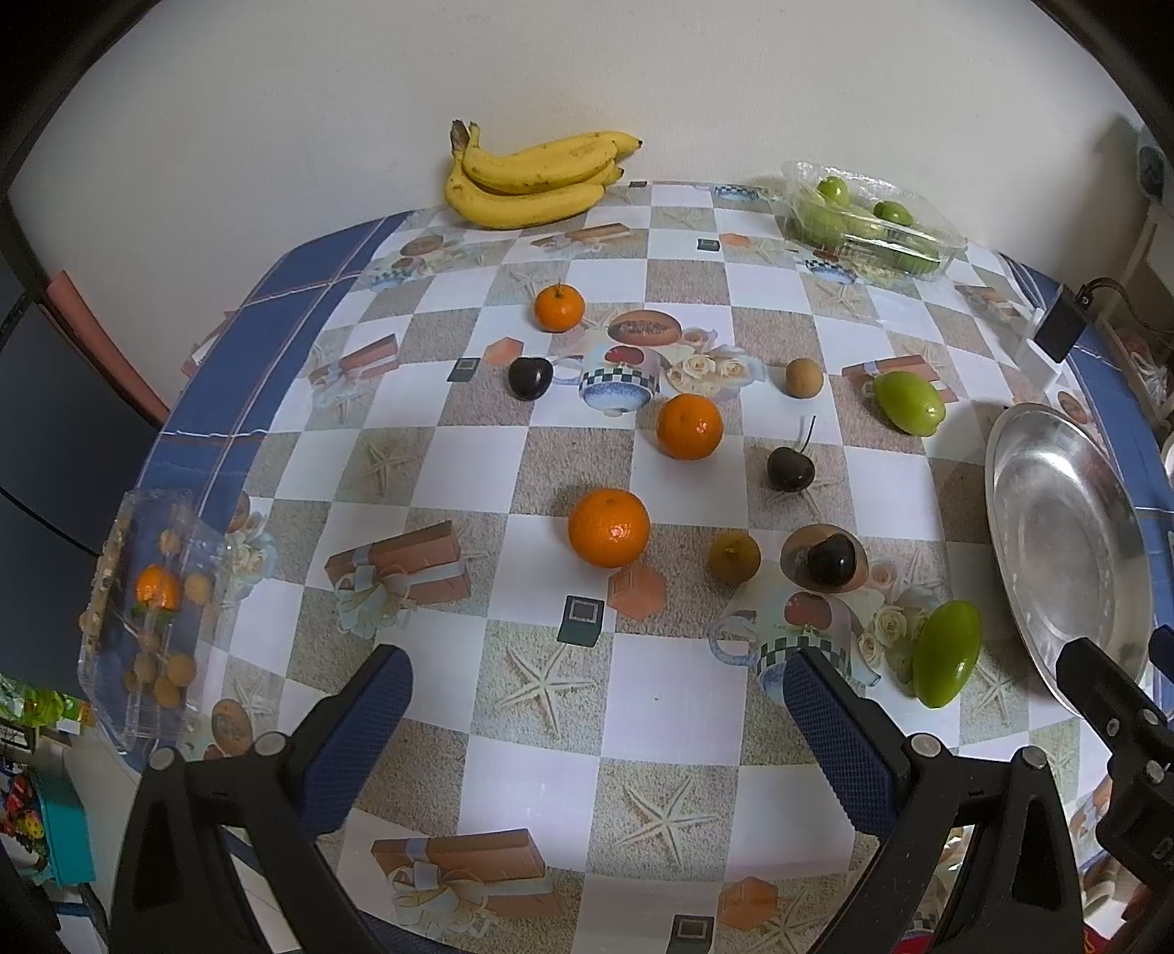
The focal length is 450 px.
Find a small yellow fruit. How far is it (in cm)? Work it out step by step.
Position in the image: (735, 558)
Edges: (734, 530), (734, 585)
Span in pixels = 585 - 530 = 55 px
Actual span ≈ 2.7 cm
Depth = focal length * actual span / span in pixels = 450 * 2.7 / 55 = 22.1 cm
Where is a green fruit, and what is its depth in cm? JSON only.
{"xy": [952, 637], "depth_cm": 16.6}
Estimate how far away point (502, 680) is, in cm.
21.4
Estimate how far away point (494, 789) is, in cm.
18.9
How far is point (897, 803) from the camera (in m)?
0.05
